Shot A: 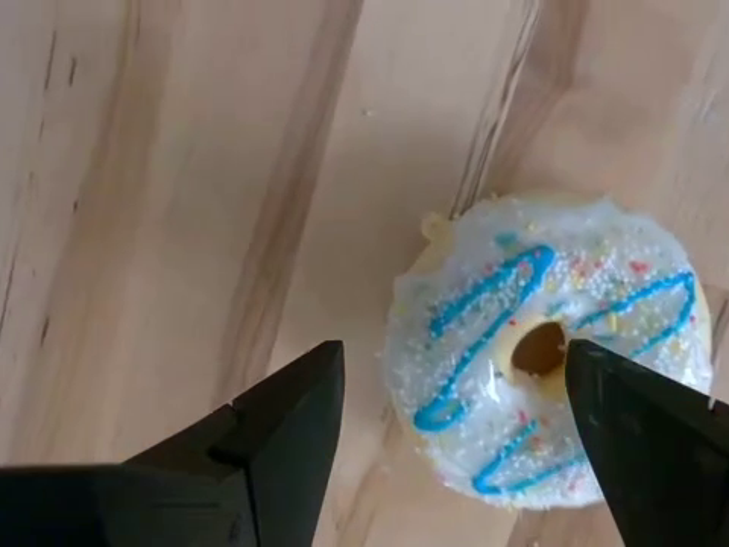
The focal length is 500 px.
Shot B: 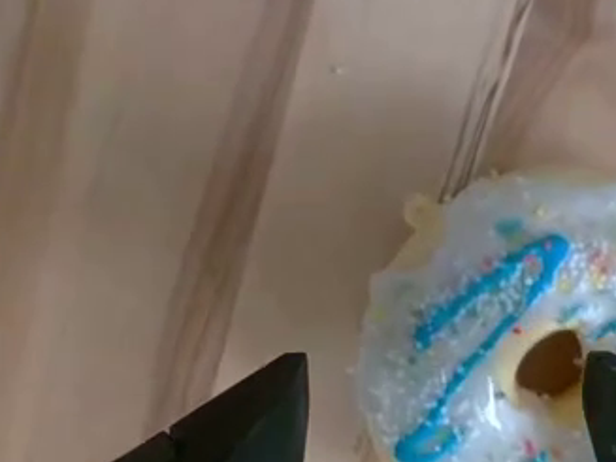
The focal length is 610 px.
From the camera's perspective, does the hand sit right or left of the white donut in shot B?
left
